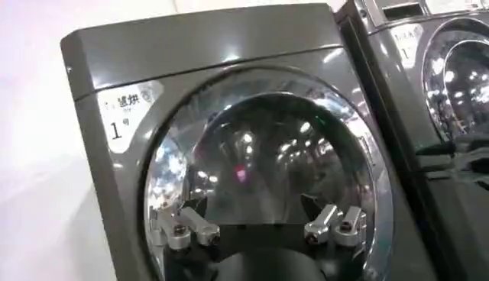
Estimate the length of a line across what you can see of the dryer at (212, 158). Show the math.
Actual span ≈ 64.2 cm
Edges: (92, 173), (381, 138)
Apparent span = √((381 − 92)² + (173 − 138)²) = 291 px
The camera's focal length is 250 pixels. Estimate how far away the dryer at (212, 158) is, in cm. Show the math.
Depth = focal length × actual span / apparent span = 250 × 64.2 / 291 = 55.2 cm
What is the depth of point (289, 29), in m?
0.62
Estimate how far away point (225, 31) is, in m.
0.57
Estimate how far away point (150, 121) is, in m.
0.49
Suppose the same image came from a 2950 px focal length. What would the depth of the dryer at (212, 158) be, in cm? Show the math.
Depth = focal length × actual span / apparent span = 2950 × 64.2 / 291 = 650.8 cm
